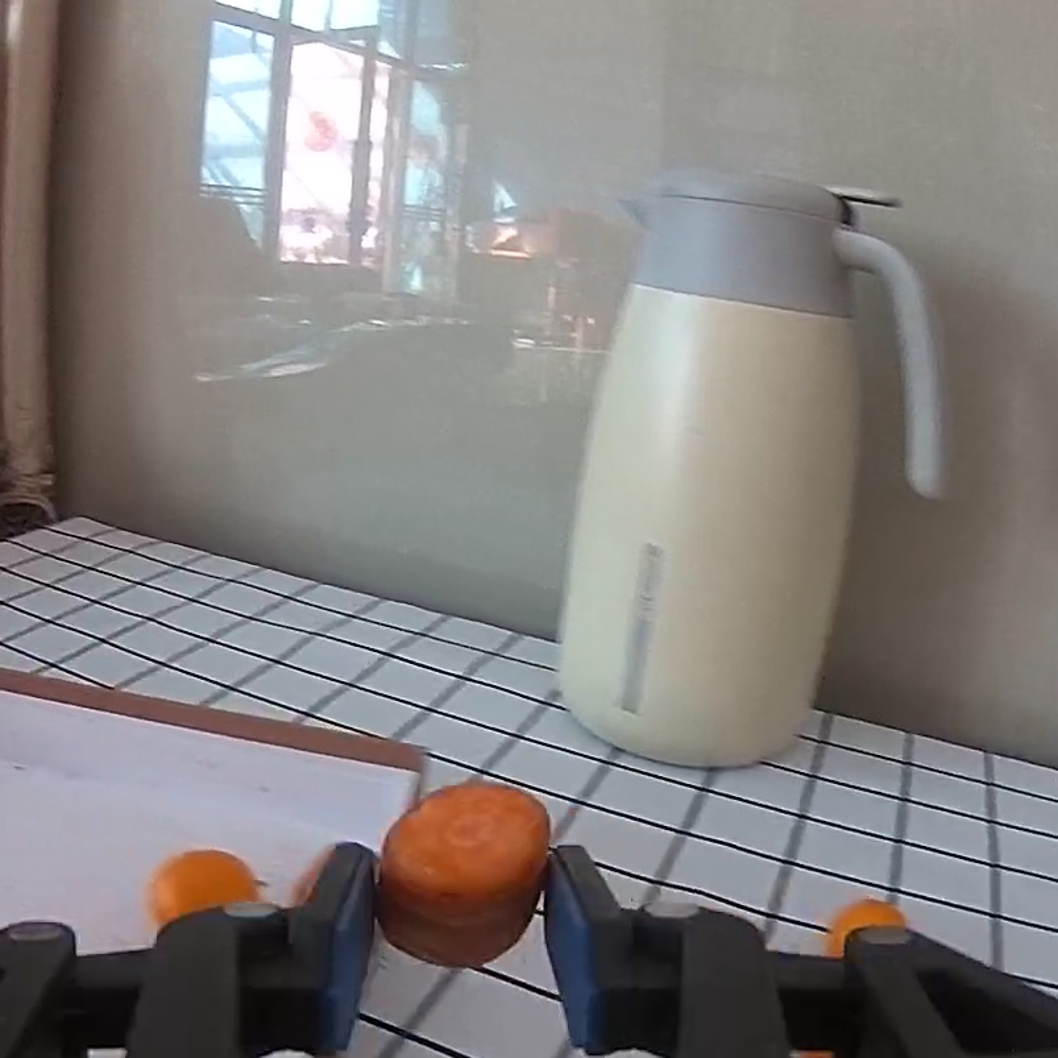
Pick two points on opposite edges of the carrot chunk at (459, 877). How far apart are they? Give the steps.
True size ≈ 2.9 cm
Endpoints: (445, 967), (476, 781)
Size in the image = √((476 - 445)² + (967 - 781)²) = 189 px
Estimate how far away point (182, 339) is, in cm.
69.7
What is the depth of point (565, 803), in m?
0.430
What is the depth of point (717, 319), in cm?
39.7
